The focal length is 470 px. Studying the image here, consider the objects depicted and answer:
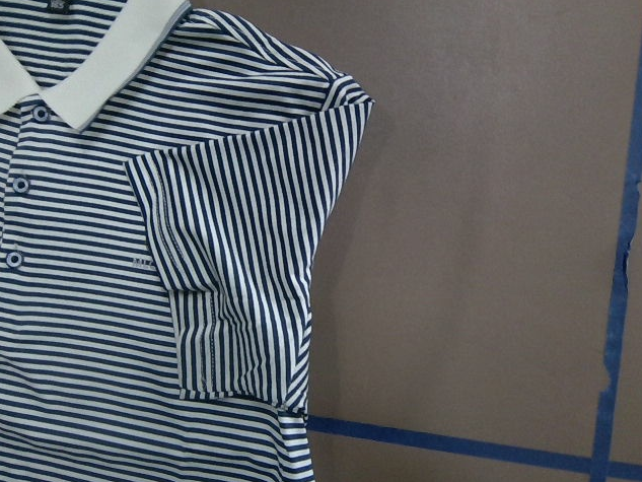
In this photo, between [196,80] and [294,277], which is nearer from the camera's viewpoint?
[294,277]

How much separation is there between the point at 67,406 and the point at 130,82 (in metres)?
0.212

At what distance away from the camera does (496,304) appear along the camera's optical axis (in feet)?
0.954

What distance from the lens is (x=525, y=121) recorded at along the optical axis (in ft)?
0.969

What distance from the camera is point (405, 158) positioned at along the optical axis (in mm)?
301

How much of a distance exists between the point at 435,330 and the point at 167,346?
17.0 centimetres

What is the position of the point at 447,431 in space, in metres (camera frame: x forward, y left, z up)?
(0.289, -0.078, -0.118)

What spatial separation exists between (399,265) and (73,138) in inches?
9.11

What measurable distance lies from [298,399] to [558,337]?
16.3cm

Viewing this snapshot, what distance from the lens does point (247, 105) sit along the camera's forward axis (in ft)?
1.004

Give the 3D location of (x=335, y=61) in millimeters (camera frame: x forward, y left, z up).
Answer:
(309, -9, 119)

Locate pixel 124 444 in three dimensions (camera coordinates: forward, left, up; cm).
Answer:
(29.8, 12.5, -12.9)

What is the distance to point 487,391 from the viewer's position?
0.288 m

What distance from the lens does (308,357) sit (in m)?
0.299

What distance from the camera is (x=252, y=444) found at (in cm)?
29.0

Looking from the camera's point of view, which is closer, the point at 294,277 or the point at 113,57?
the point at 294,277

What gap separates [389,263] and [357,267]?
0.068 ft

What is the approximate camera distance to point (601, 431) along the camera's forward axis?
28.2 cm

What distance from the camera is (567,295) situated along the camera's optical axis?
288 mm

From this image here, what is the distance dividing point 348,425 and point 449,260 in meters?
0.122
